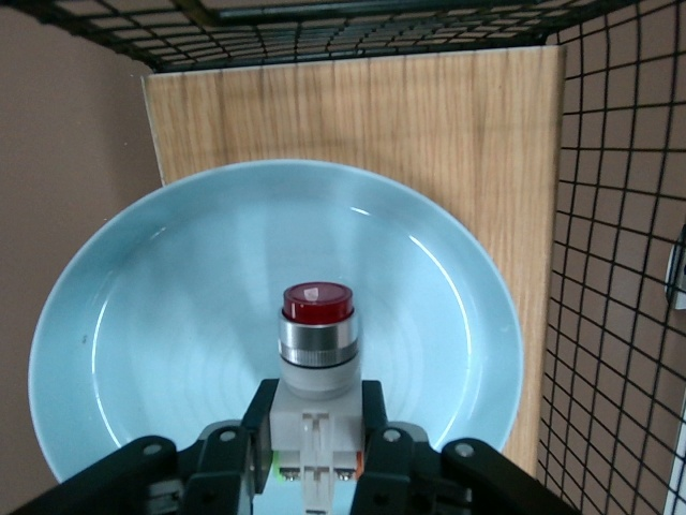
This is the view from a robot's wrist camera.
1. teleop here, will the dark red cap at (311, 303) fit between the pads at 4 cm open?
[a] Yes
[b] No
a
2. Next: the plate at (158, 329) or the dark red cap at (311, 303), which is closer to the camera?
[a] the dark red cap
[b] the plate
a
